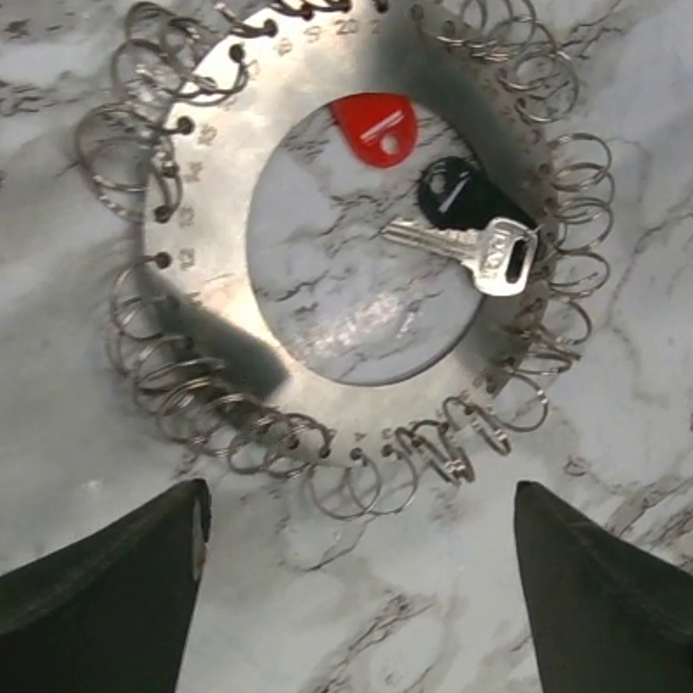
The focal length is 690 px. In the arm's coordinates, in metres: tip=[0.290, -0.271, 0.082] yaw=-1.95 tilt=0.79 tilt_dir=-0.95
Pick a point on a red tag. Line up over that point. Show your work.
Red tag: at (377, 123)
Where the gripper would land: (260, 428)
Error right in the picture ~ 0.038 m
Error up in the picture ~ 0.088 m
Picture right, in the arm's axes = (cos(yaw), sin(yaw)) = (cos(-1.95), sin(-1.95)) = (-0.370, -0.929)
Picture up, in the arm's axes = (-sin(yaw), cos(yaw)) = (0.929, -0.370)
Move = error right * picture right + error up * picture up = 0.038 * (-0.370, -0.929) + 0.088 * (0.929, -0.370) = (0.068, -0.068) m
Target = tip + move = (0.290, -0.271) + (0.068, -0.068) = (0.358, -0.339) m
Length of the move = sqrt(0.068**2 + (-0.068)**2) = 0.096 m
Already lined up (within 0.02 m)? 0.096 >= 0.02, so no
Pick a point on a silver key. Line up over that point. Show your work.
Silver key: at (497, 252)
Where the gripper would land: (260, 428)
Error right in the picture ~ 0.082 m
Error up in the picture ~ 0.051 m
Picture right, in the arm's axes = (cos(yaw), sin(yaw)) = (cos(-1.95), sin(-1.95)) = (-0.370, -0.929)
Picture up, in the arm's axes = (-sin(yaw), cos(yaw)) = (0.929, -0.370)
Move = error right * picture right + error up * picture up = 0.082 * (-0.370, -0.929) + 0.051 * (0.929, -0.370) = (0.017, -0.095) m
Target = tip + move = (0.290, -0.271) + (0.017, -0.095) = (0.307, -0.366) m
Length of the move = sqrt(0.017**2 + (-0.095)**2) = 0.097 m
Already lined up (within 0.02 m)? 0.097 >= 0.02, so no
